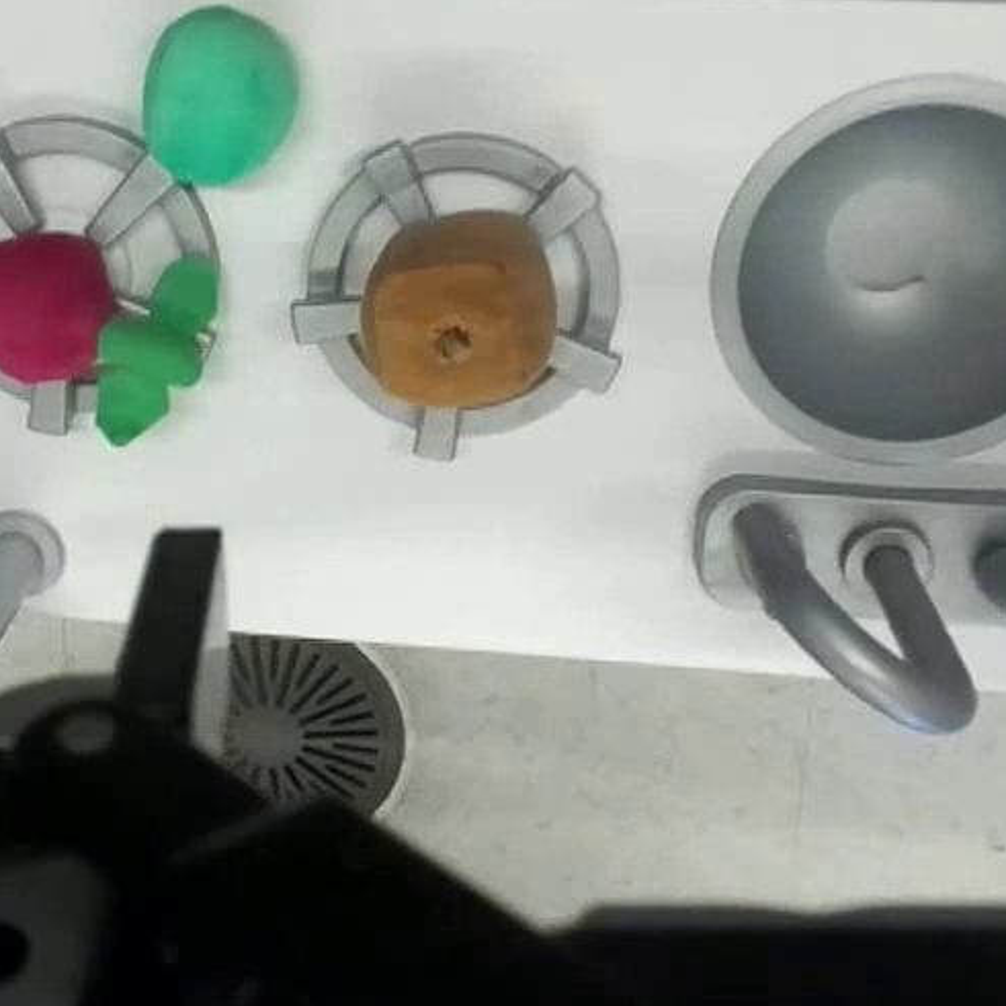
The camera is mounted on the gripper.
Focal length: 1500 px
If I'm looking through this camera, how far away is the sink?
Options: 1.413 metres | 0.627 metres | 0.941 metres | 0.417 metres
0.627 metres
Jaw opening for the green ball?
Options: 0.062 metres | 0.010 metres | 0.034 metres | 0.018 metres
0.062 metres
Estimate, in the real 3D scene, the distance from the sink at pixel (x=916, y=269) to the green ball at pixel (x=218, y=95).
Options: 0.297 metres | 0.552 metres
0.297 metres
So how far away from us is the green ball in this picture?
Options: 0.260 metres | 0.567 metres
0.567 metres
